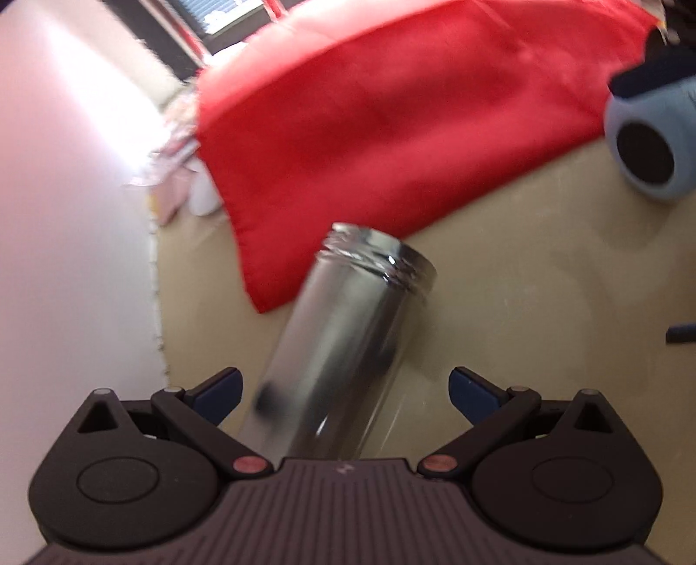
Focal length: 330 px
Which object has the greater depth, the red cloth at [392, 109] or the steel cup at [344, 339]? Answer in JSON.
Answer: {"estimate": "red cloth"}
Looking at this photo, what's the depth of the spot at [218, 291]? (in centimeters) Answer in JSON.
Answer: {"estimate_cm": 24.4}
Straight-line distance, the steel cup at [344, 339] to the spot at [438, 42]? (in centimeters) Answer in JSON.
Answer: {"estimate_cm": 26.2}
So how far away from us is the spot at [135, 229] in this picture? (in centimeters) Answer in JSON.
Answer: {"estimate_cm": 28.6}
